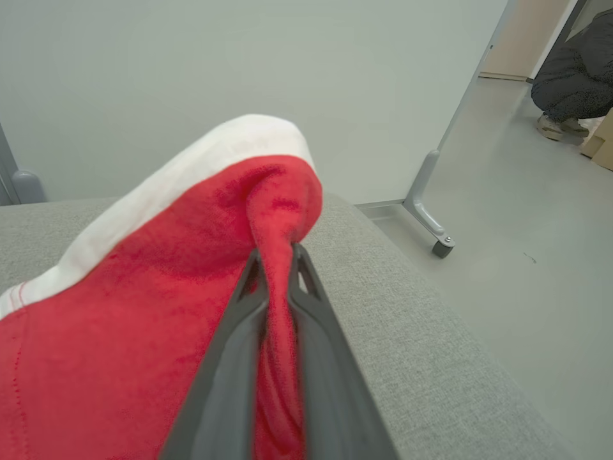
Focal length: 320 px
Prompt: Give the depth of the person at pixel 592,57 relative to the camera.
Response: Roughly 1927mm

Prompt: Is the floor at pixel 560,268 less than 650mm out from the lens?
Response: No

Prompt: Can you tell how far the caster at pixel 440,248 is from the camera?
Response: Roughly 993mm

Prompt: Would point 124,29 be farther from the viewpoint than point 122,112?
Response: No

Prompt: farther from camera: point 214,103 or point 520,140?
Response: Point 520,140

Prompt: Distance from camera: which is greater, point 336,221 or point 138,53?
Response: Point 138,53

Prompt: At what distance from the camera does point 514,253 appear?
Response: Roughly 1109mm

